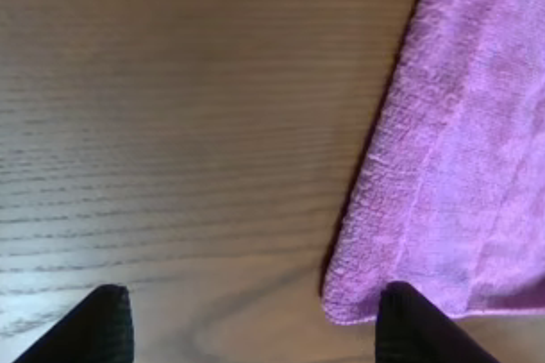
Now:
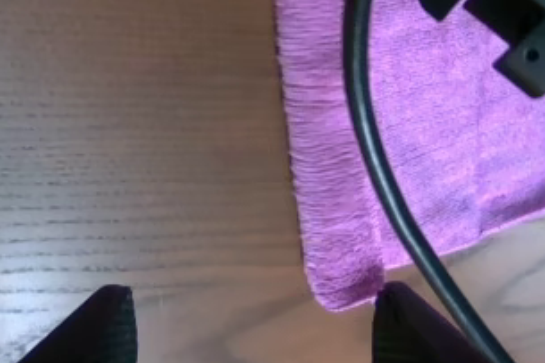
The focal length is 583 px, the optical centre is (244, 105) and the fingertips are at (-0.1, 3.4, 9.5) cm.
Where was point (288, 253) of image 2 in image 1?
[258, 243]
